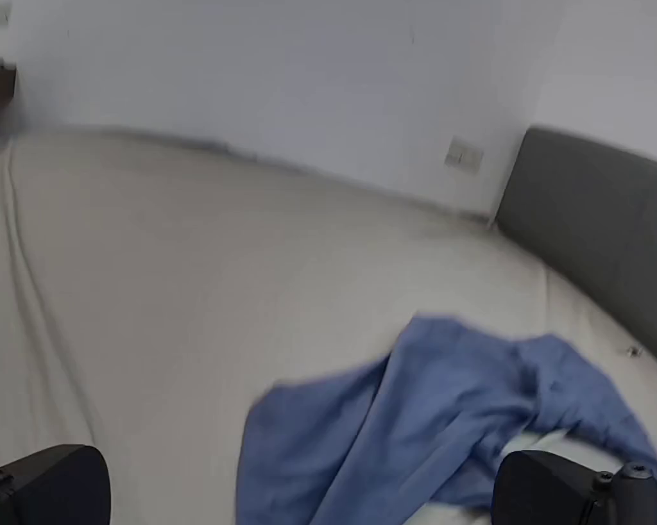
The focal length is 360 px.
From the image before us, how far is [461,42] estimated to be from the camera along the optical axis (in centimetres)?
129.2

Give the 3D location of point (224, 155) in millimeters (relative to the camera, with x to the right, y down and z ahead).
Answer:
(-385, -405, 1299)

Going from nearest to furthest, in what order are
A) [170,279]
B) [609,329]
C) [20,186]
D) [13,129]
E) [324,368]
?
1. [324,368]
2. [170,279]
3. [20,186]
4. [609,329]
5. [13,129]

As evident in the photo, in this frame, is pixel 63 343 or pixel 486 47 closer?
pixel 63 343

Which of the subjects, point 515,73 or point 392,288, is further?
point 515,73

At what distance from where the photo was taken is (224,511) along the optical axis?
0.702ft

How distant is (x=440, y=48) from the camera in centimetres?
129.6

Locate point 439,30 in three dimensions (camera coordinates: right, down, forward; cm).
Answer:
(46.2, -94.7, 126.3)

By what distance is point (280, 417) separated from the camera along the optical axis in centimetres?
30.8

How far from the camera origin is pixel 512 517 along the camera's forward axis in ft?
0.241

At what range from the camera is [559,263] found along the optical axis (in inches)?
46.12

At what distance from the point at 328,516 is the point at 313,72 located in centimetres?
140.3

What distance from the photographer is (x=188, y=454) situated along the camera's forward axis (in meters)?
0.247

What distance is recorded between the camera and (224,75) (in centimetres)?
124.0

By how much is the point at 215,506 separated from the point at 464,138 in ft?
5.260

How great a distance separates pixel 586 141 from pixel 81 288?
1522mm

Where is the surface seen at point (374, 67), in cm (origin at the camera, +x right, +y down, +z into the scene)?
(18.8, -76.8, 130.7)

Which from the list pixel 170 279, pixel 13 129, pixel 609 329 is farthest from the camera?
pixel 13 129

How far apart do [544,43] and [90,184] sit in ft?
6.085

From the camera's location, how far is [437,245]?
995mm

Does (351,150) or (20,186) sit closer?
(20,186)

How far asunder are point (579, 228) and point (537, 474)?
1.338 m

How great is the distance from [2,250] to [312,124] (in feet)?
3.919
